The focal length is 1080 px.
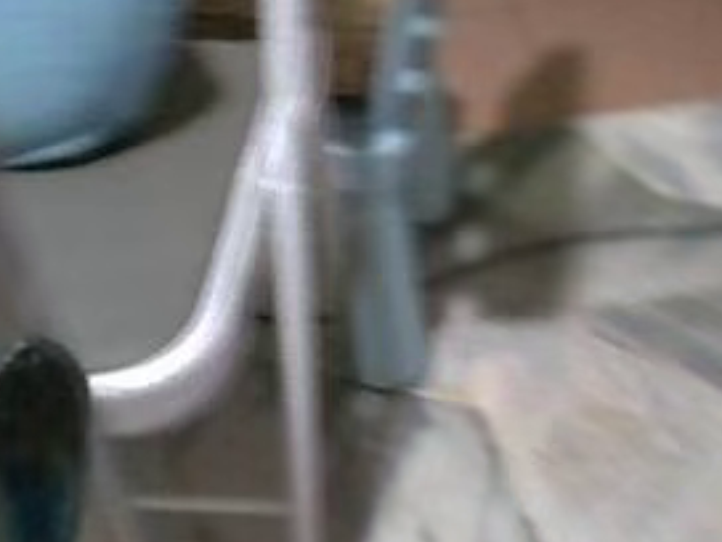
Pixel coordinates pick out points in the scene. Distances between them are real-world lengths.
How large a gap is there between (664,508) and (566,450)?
0.10m

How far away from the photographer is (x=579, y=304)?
3.698 feet

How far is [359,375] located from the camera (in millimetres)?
1069

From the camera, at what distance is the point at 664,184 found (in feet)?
4.06

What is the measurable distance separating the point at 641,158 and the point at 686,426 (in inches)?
14.95

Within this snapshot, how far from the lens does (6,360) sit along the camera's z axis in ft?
0.29

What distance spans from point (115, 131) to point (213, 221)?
99 millimetres

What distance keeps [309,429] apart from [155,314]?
0.20m

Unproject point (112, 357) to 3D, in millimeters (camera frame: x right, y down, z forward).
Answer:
(-140, 49, 601)

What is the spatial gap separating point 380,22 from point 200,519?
0.47 meters

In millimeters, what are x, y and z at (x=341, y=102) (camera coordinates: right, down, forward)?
(-17, -140, 912)

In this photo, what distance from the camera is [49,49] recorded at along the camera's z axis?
2.203 feet

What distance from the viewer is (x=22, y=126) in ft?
2.27

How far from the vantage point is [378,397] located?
1062mm

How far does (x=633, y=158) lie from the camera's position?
1.27m

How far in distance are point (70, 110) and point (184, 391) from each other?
0.697 feet

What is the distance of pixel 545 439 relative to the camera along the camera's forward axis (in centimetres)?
101.3

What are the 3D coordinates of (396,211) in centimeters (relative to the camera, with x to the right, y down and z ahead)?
(3.1, -5.1, 95.0)
